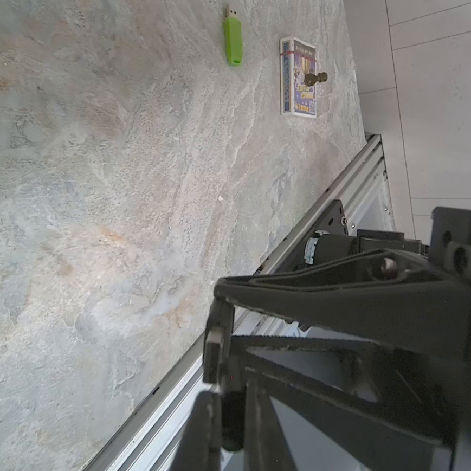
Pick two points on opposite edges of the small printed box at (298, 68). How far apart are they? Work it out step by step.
Physical size: about 9.3 cm
Endpoints: (298, 39), (298, 115)
Size in the image = 115 - 39 = 76 px
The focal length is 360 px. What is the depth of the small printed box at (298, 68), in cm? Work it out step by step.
Distance from the camera = focal length * physical size / size in the image = 360 * 9.3 / 76 = 44.1 cm
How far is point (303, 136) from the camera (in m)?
0.504
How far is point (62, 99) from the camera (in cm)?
25.4
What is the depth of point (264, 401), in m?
0.085
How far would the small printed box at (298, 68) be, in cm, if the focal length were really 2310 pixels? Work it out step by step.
Distance from the camera = focal length * physical size / size in the image = 2310 * 9.3 / 76 = 282.7 cm
